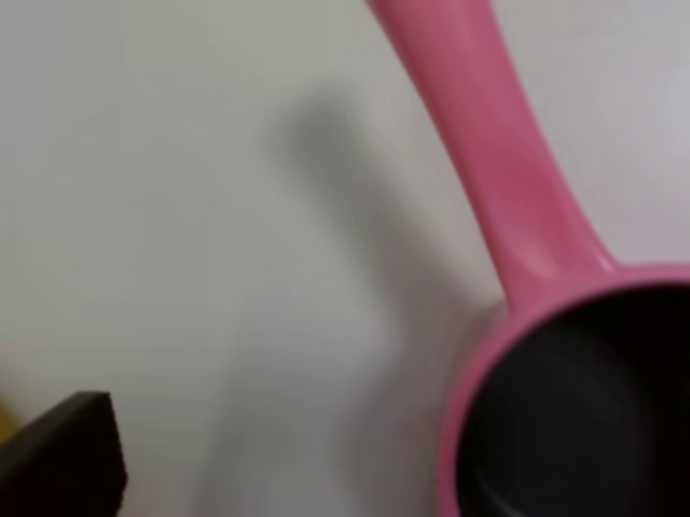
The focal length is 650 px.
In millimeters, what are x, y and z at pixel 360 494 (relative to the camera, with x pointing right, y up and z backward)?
(2, -59, -168)

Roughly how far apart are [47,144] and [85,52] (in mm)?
28

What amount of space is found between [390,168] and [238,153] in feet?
0.14

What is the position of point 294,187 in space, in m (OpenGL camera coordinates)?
(-0.015, 0.020, -0.175)

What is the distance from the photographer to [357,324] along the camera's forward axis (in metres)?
0.17

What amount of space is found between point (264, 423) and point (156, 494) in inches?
1.31

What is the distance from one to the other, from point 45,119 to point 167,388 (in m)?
0.08

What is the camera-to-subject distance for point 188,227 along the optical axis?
0.583 ft

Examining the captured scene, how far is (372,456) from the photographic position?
16.9 centimetres

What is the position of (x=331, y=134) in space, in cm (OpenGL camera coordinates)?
(-0.5, 3.4, -17.4)

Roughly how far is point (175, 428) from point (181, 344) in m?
0.02

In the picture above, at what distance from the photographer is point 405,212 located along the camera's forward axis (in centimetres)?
17.1

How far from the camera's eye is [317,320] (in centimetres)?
17.3

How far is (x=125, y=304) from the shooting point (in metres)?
0.18

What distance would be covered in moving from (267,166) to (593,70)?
87 mm

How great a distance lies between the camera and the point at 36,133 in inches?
7.20

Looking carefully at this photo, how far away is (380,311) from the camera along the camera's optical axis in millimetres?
171

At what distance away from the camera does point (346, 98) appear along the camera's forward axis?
0.17 m
